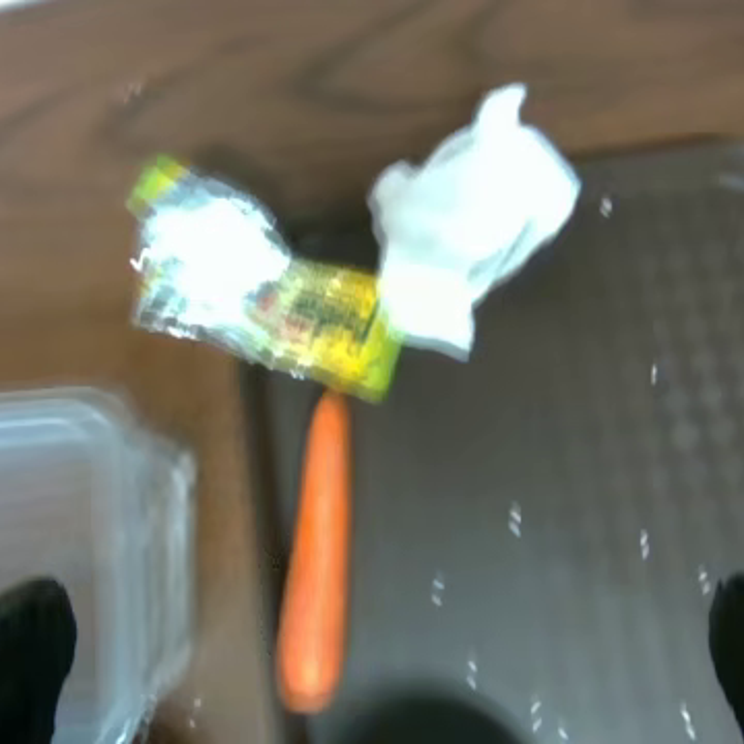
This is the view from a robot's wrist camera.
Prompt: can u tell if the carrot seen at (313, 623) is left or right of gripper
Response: Should be left.

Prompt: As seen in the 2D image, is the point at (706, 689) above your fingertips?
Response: No.

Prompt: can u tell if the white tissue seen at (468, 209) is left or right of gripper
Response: Should be right.

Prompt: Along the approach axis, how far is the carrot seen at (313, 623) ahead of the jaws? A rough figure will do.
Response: Roughly 14 centimeters ahead of the tips.

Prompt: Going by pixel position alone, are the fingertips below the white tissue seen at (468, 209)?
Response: Yes.

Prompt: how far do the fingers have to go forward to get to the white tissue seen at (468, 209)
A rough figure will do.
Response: 26 centimeters forward.

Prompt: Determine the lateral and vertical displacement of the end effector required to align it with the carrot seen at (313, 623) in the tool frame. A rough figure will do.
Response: You'd move 3 centimeters left and 15 centimeters down.

